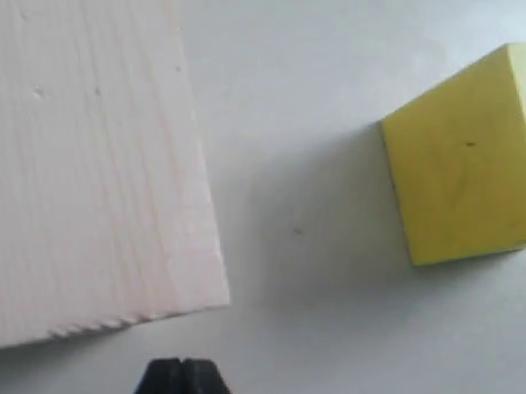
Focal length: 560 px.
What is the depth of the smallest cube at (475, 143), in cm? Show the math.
True size ≈ 6.0 cm
Edge pixels: (463, 70), (495, 251)
Size in pixels = √((495 − 463)² + (251 − 70)²) = 184 px
Distance from the camera = focal length × true size / size in pixels = 560 × 6.0 / 184 = 18.3 cm
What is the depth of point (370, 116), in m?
0.224
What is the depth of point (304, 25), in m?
0.222
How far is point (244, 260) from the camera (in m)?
0.197
